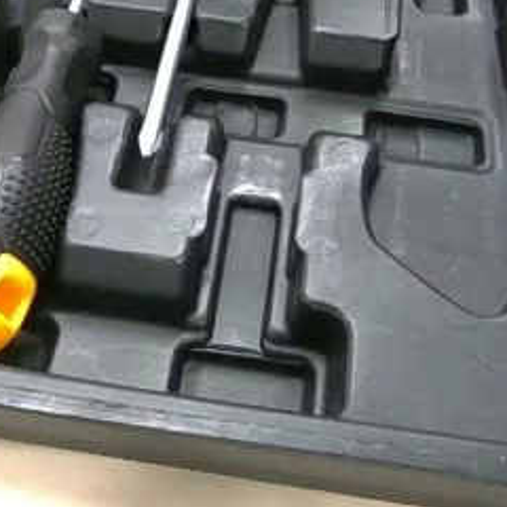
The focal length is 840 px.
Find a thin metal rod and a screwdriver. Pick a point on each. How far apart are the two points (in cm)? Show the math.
Thin metal rod: pixel (151, 134), depth ≈ 18.6 cm
Screwdriver: pixel (34, 123), depth ≈ 18.0 cm
Gap in the image plane ≈ 2.4 cm
Depth gap = 18.6 - 18.0 = 0.6 cm
Total distance = √(gap in the image plane² + depth gap²) = √(2.4² + 0.6²) = 2.5 cm
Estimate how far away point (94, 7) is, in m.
0.204
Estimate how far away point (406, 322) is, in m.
0.156
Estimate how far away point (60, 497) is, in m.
0.155
